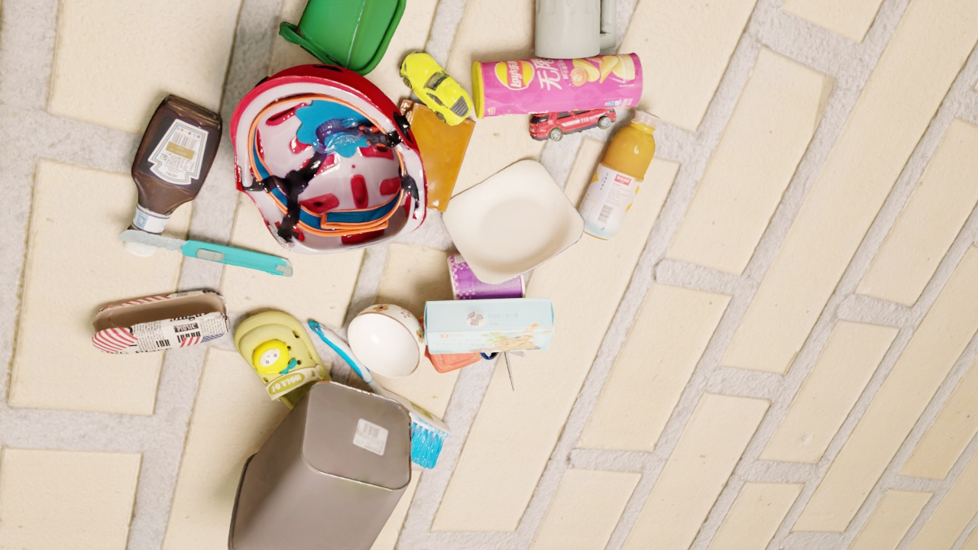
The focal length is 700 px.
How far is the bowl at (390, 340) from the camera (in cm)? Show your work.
Edges: (347, 339), (423, 339)
Actual span: about 11.0 cm
Apparent span = 423 - 347 = 76 px
Distance from the camera = focal length * actual span / apparent span = 700 * 11.0 / 76 = 101.3 cm
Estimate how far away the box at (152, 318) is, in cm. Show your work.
Edges: (93, 336), (228, 317)
Actual span: about 17.5 cm
Apparent span = sqrt((228 - 93)^2 + (336 - 317)^2) = 136 px
Distance from the camera = focal length * actual span / apparent span = 700 * 17.5 / 136 = 90.1 cm
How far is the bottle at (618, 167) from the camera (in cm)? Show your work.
Edges: (647, 112), (591, 235)
Actual span: about 19.5 cm
Apparent span = sqrt((647 - 591)^2 + (235 - 112)^2) = 135 px
Distance from the camera = focal length * actual span / apparent span = 700 * 19.5 / 135 = 101.1 cm
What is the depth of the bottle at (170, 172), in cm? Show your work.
Edges: (196, 103), (141, 231)
Actual span: about 16.6 cm
Apparent span = sqrt((196 - 141)^2 + (231 - 103)^2) = 139 px
Distance from the camera = focal length * actual span / apparent span = 700 * 16.6 / 139 = 83.6 cm
